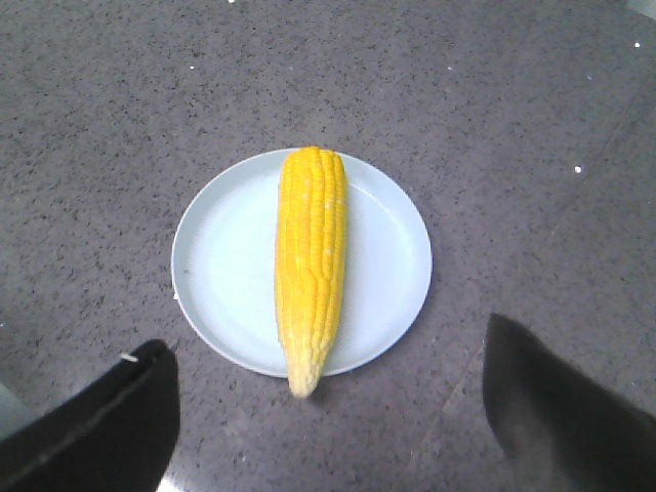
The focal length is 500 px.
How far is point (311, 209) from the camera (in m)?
0.34
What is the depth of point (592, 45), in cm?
50.7
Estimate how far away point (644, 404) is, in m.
0.34
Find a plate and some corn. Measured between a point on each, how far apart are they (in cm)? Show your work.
Plate: at (223, 243), depth ≈ 37.7 cm
Corn: at (311, 240), depth ≈ 32.7 cm
Difference in the image plane ≈ 6.6 cm
Depth difference = 37.7 − 32.7 = 5.0 cm
Straight-line distance = √(difference in the image plane² + depth difference²) = √(6.6² + 5.0²) = 8.3 cm
